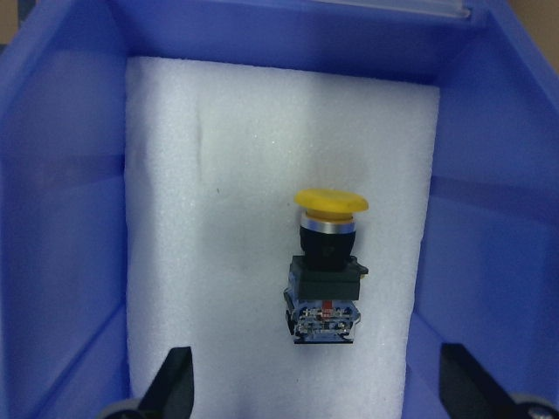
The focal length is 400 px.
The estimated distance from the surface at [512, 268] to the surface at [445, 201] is 6.2 centimetres.
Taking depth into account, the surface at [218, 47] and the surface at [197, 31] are 1.4 centimetres apart.
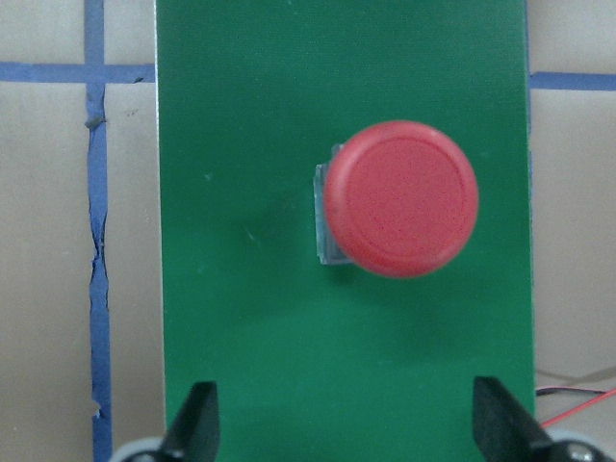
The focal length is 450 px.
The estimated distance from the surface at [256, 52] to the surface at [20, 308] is 18.2 centimetres.
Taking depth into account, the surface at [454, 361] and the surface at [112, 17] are 24.2 centimetres apart.
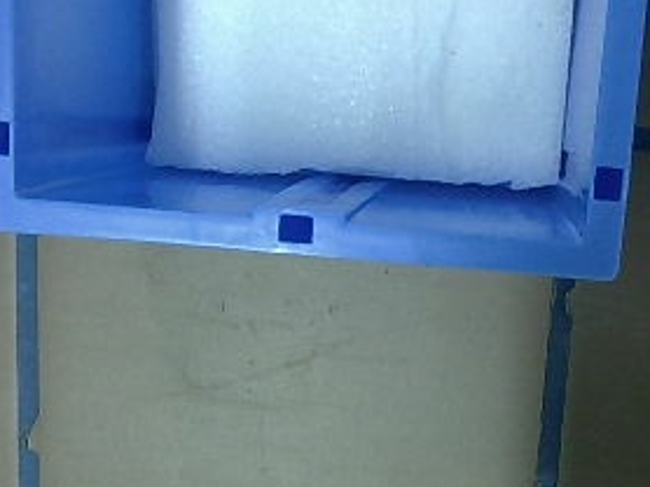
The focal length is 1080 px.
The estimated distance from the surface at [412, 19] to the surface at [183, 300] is 16.2 centimetres.
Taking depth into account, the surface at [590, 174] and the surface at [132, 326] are 24.7 centimetres apart.
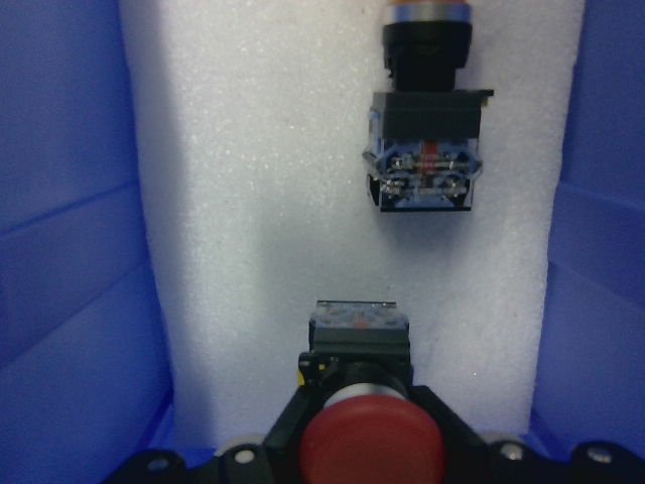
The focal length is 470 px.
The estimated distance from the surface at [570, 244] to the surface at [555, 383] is 6.0 centimetres.
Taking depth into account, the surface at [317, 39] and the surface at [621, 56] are 10.3 centimetres apart.
